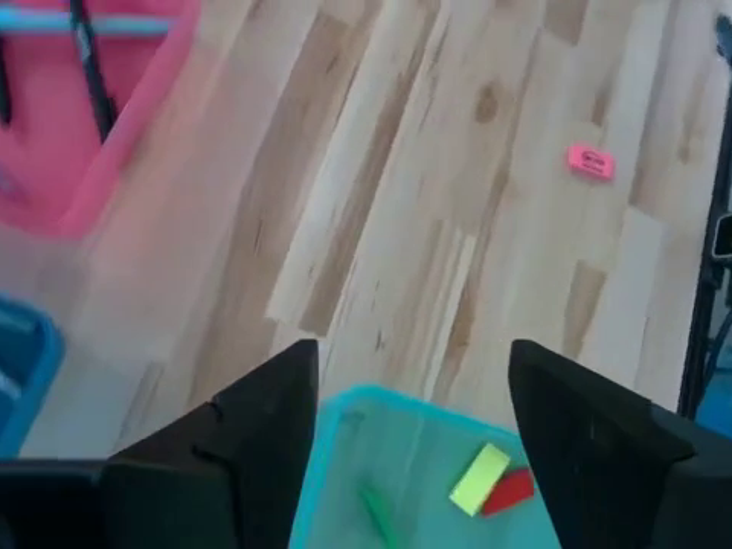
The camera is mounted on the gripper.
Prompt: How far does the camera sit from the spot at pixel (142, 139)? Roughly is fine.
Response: 32 centimeters

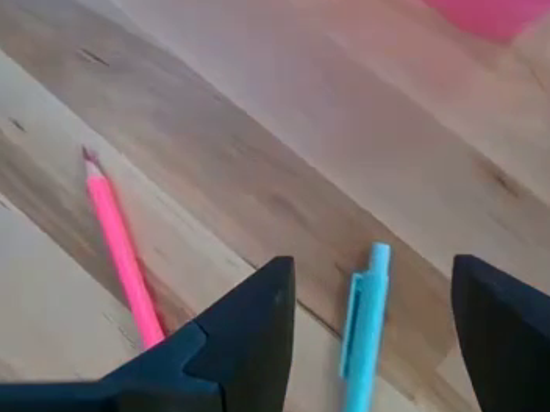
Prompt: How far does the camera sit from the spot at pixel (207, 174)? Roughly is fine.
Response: 20 centimeters

